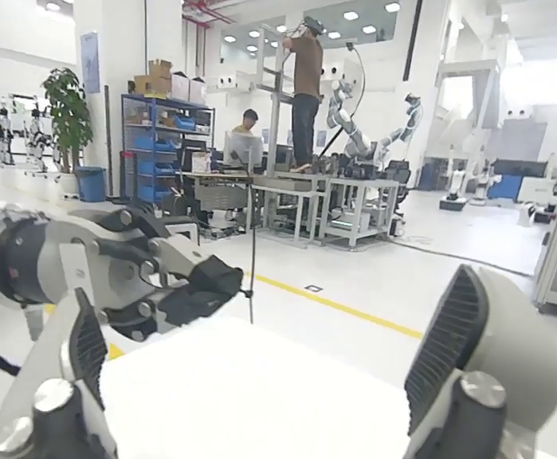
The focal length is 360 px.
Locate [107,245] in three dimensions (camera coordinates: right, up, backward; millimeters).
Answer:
(-99, -10, -199)

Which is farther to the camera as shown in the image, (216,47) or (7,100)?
(216,47)

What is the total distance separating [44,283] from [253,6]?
793.5 centimetres

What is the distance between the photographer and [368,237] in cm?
473.6

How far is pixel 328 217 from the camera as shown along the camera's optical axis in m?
4.47

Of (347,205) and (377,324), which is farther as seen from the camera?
(347,205)

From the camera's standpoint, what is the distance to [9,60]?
229.81 inches

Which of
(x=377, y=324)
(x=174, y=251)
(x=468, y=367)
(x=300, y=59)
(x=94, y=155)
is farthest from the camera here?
(x=94, y=155)

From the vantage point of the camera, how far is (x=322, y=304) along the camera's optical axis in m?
2.63

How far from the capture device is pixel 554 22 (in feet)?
19.35

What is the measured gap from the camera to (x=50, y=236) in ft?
0.72

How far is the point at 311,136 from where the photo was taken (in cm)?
441.4

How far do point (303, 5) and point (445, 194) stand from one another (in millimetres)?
4246

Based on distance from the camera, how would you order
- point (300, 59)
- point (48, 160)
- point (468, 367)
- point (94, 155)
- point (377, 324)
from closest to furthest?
point (468, 367) < point (377, 324) < point (300, 59) < point (94, 155) < point (48, 160)

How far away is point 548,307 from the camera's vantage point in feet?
9.59

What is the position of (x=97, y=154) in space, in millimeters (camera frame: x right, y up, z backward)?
(-2549, 1021, -4950)

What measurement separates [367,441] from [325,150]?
167.89 inches

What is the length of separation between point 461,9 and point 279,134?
12.362 ft

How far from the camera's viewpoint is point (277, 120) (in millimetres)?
4657

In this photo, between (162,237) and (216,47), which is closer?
(162,237)

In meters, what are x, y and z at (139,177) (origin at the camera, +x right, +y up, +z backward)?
(-1.990, 0.704, -5.010)

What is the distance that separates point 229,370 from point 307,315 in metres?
1.89

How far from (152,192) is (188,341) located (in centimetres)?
467.2
